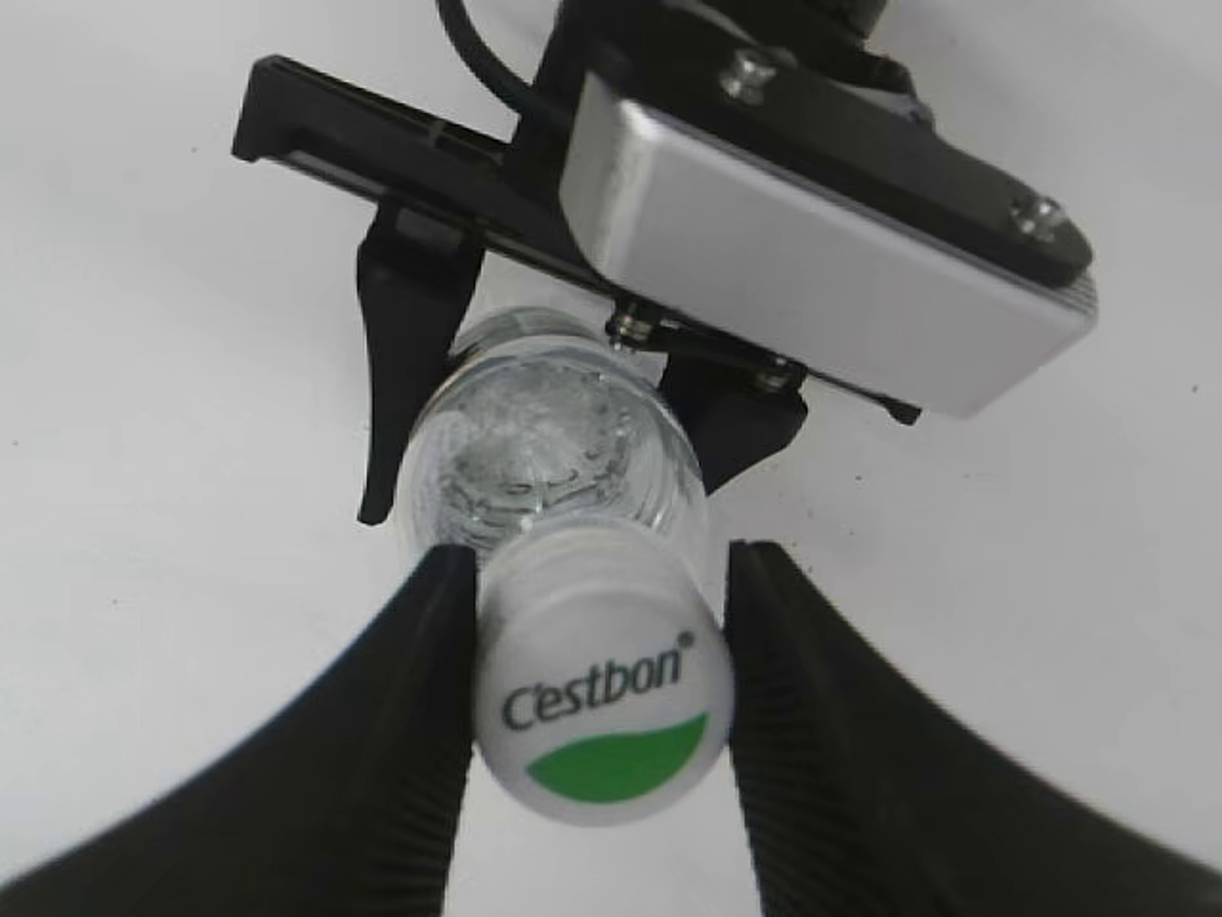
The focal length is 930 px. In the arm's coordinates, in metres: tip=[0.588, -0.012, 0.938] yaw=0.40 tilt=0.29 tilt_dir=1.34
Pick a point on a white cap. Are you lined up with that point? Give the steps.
White cap: at (604, 677)
Spot straight below the gripper: (606, 619)
Offset right in the image ≈ -0.002 m
Offset up in the image ≈ -0.004 m
Image right, in the arm's axes = (cos(yaw), sin(yaw)) = (cos(0.40), sin(0.40)) = (0.921, 0.389)
Image up, in the arm's axes = (-sin(yaw), cos(yaw)) = (-0.389, 0.921)
Move = offset right × image right + offset up × image up = -0.002 × (0.921, 0.389) + (-0.004) × (-0.389, 0.921) = (0.000, -0.004) m
New position = tip + move = (0.588, -0.012) + (0.000, -0.004) = (0.588, -0.016) m
Length of the move = √(0.000² + (-0.004)²) = 0.004 m
Lined up (within 0.02 m)? 0.004 < 0.02, so yes
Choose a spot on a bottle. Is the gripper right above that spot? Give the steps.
Bottle: at (548, 459)
Spot straight below the gripper: (606, 619)
Offset right in the image ≈ 0.000 m
Offset up in the image ≈ 0.009 m
Image right, in the arm's axes = (cos(yaw), sin(yaw)) = (cos(0.40), sin(0.40)) = (0.921, 0.389)
Image up, in the arm's axes = (-sin(yaw), cos(yaw)) = (-0.389, 0.921)
Move = offset right × image right + offset up × image up = 0.000 × (0.921, 0.389) + 0.009 × (-0.389, 0.921) = (-0.004, 0.008) m
New position = tip + move = (0.588, -0.012) + (-0.004, 0.008) = (0.584, -0.004) m
Length of the move = √((-0.004)² + 0.008²) = 0.009 m
Lined up (within 0.02 m)? 0.009 < 0.02, so yes
